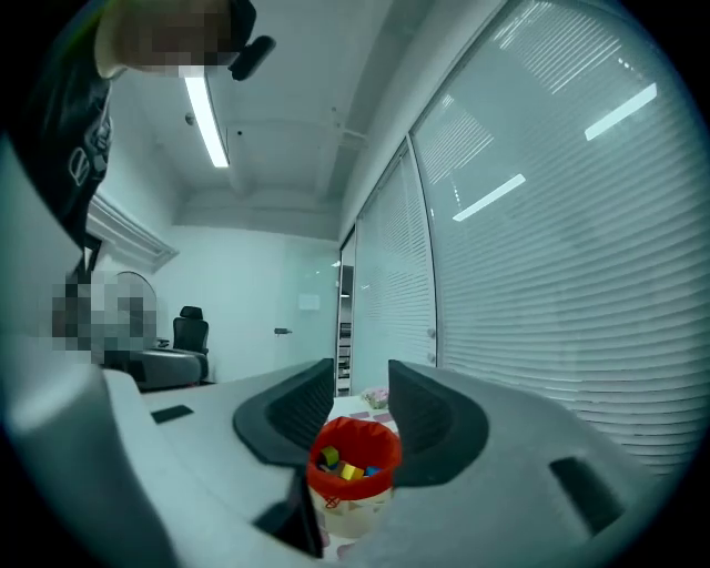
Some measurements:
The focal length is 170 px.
How much distance separates the camera from the spot at 344,146? [metres]
Roughly 2.0 m

How far into the scene is the spot at 257,265, counting from the camera? [metres]
Roughly 2.3 m

Find the depth of the spot at 301,277. [metres]
Roughly 2.4 m

Camera-wise, the spot at 279,343 or the spot at 313,273, which is closer?
The spot at 279,343

